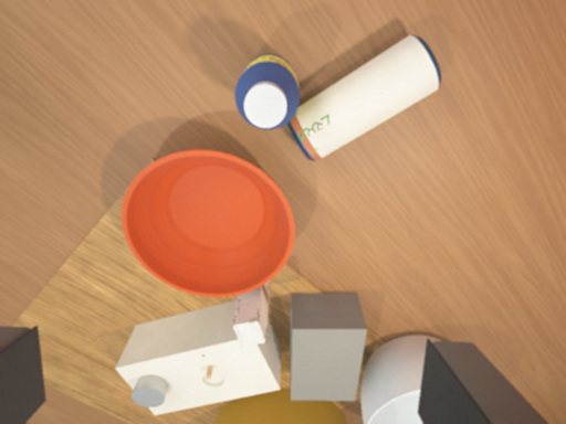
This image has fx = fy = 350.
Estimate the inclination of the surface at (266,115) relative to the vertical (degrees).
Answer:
90 deg
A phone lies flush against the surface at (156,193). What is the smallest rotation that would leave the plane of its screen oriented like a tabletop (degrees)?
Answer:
53 deg
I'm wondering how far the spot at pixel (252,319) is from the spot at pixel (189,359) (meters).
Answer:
0.12 meters
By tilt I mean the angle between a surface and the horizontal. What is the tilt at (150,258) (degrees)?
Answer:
71 deg
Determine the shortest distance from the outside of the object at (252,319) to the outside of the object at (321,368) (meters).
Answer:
0.03 meters
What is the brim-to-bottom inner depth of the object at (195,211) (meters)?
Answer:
0.05 meters
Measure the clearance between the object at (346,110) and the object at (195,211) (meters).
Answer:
0.04 meters
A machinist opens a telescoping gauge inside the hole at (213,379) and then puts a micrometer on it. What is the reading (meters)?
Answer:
0.03 meters
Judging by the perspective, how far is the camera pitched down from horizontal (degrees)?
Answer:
61 deg
